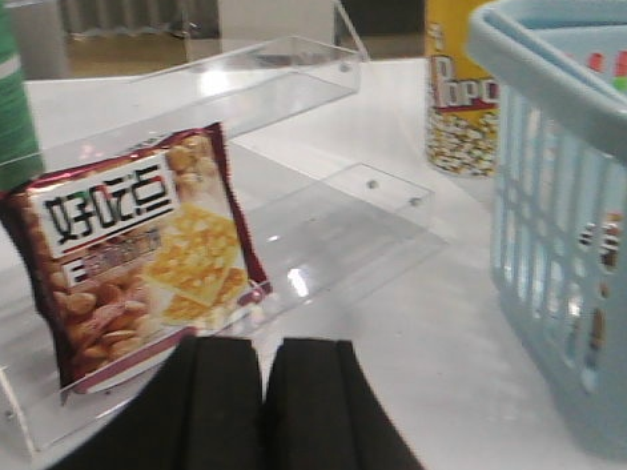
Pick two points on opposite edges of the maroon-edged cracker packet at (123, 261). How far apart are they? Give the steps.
True size ≈ 13.7 cm
Edges: (35, 296), (242, 216)
Size in pixels = √((242 − 35)² + (296 − 216)²) = 222 px
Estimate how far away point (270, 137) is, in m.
0.705
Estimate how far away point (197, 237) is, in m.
0.390
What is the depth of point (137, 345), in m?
0.373
